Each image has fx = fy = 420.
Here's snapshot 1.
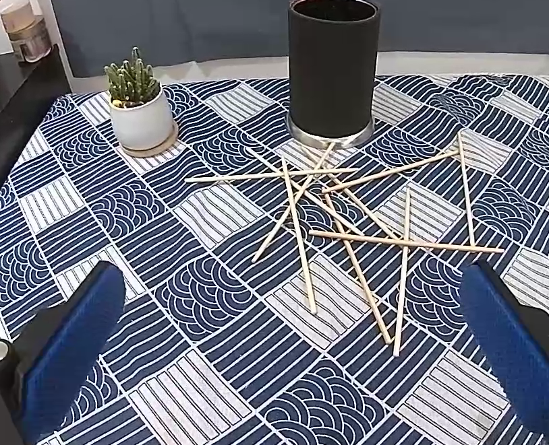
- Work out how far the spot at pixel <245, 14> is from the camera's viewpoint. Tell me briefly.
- Depth: 23.4 inches.
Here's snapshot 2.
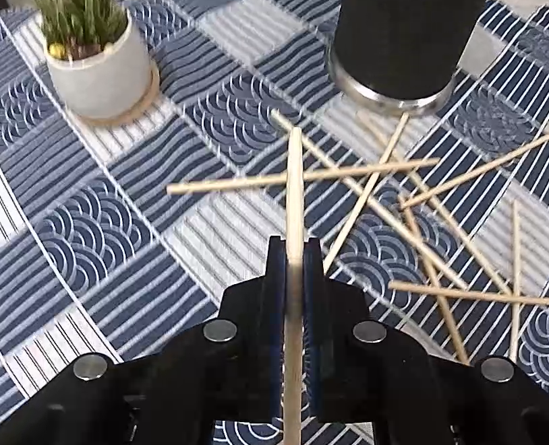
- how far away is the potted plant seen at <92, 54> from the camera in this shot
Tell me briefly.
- Its depth is about 9.8 inches.
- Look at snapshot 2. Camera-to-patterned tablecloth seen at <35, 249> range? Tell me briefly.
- 10.4 inches.
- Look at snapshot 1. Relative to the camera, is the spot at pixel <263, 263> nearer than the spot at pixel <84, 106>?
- yes
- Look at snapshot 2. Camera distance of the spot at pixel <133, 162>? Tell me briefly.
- That's 11.6 inches.
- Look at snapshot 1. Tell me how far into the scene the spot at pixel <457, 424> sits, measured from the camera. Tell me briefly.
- Approximately 10.8 inches.
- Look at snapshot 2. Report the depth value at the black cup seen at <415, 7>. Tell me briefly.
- I'd say 8.8 inches.
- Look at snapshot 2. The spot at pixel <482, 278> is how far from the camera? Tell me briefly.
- Close to 10.4 inches.
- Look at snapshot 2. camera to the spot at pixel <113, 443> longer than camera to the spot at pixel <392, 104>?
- no
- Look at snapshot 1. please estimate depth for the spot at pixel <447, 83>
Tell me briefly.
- I'd say 23.1 inches.
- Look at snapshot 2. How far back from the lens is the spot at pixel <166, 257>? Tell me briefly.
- Close to 10.5 inches.
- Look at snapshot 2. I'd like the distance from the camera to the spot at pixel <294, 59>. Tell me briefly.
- It's about 13.2 inches away.
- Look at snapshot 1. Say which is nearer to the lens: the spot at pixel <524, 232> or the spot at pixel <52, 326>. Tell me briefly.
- The spot at pixel <52, 326> is in front.
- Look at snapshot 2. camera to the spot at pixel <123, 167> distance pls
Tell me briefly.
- 11.5 inches or so.
